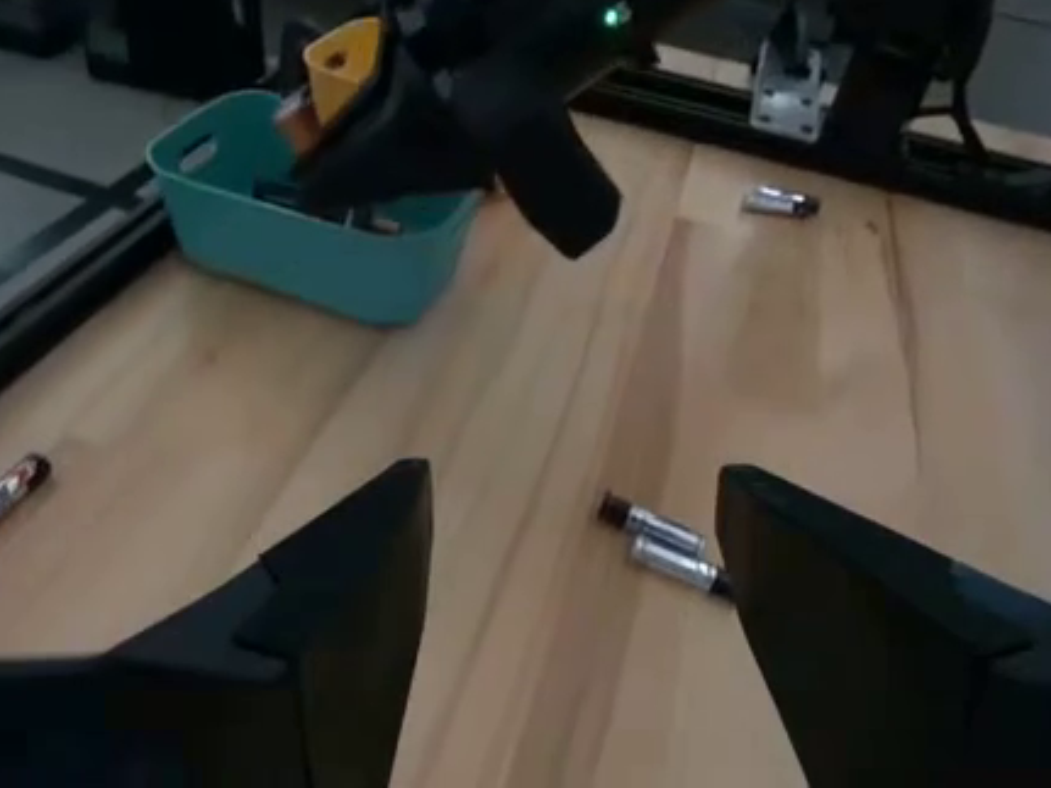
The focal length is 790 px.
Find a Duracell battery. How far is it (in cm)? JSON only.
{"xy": [623, 515], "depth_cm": 31.4}
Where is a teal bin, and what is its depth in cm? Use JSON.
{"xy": [374, 276], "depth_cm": 36.3}
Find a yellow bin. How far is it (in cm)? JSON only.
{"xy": [352, 42], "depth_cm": 52.3}
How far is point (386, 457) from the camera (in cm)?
33.0
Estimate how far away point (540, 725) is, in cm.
25.5
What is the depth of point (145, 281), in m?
0.394
